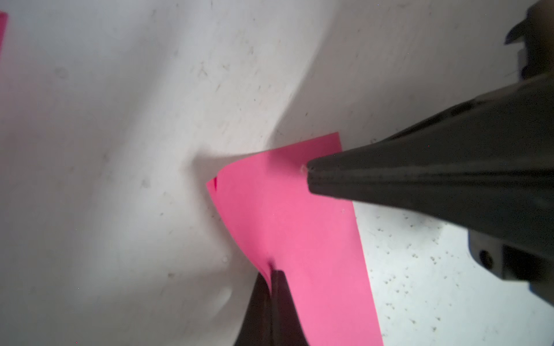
Operator: Work out whether, in its camera frame, the gripper shifts up or down to point straight at the pink paper seen at <293, 228>.
Robot: Up.
Operator: how much to nudge the hand left or right for the pink paper seen at <293, 228>
A rough figure will do.
Robot: Right 1cm.
